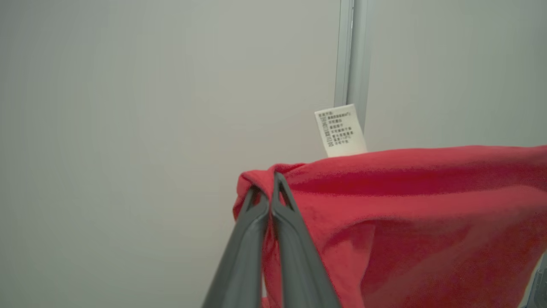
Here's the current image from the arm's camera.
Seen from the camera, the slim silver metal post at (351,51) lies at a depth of 42.8 centimetres.
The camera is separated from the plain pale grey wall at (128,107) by 31.9 centimetres.
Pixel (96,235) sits 32.5 centimetres from the camera.
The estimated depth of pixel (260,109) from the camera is 39.2 centimetres.
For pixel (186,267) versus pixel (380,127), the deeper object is pixel (380,127).
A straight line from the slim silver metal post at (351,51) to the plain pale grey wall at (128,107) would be 42.8 centimetres long.
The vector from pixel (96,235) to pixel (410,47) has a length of 69.6 centimetres.
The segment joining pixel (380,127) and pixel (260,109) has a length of 28.0 centimetres.
